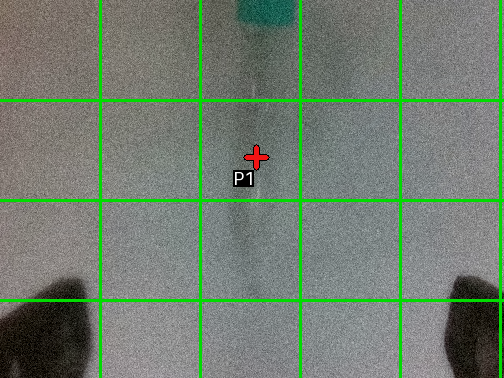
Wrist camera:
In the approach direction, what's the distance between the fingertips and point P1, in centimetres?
Approximately 9.2 centimeters.
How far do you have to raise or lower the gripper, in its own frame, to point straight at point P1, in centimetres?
0.9 centimeters up relative to the gripper axis.
